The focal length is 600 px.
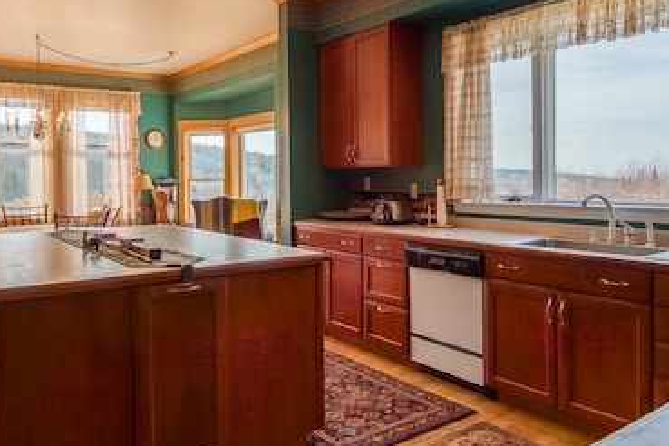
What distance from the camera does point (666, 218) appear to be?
312 cm

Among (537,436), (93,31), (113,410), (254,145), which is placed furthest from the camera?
(254,145)

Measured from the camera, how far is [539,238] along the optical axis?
343 cm

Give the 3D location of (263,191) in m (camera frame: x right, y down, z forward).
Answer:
(-0.90, -0.41, 7.62)

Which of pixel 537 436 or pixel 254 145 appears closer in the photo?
pixel 537 436

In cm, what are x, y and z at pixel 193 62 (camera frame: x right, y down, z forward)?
(-173, -197, 726)

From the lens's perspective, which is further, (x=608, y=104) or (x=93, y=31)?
(x=93, y=31)

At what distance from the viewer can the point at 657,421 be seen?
33.7 inches

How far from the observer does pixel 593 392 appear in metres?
2.77

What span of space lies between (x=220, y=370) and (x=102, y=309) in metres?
0.50

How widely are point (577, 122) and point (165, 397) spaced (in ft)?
9.13

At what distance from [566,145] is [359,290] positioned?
1611 mm

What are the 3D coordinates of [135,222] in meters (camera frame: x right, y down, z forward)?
(-2.59, -0.02, 7.78)

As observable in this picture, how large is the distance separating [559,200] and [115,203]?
5.72 metres

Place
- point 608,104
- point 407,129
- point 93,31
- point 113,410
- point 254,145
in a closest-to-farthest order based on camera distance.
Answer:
1. point 113,410
2. point 608,104
3. point 407,129
4. point 93,31
5. point 254,145

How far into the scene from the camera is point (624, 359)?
265 cm

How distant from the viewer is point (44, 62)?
7.11 metres

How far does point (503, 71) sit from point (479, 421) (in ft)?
7.34

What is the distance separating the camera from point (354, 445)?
2.74 m

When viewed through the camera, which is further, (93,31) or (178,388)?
(93,31)

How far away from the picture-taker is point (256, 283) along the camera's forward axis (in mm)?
2365

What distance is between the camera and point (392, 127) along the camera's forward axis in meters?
4.20

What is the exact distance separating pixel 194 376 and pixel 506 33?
2.77 meters
